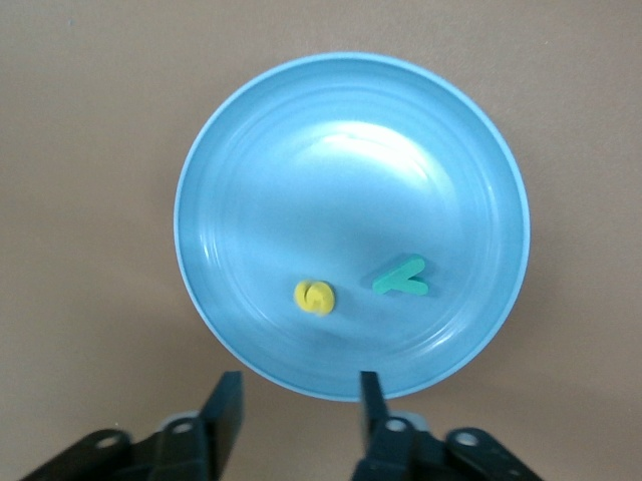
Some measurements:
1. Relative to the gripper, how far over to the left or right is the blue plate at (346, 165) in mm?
right: 23mm
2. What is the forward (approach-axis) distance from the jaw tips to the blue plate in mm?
70mm
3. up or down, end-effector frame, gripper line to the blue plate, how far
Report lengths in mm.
up: 102mm
